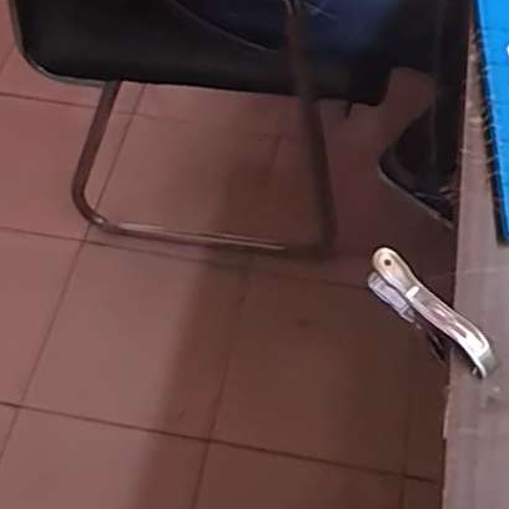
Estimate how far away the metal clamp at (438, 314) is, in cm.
53.4
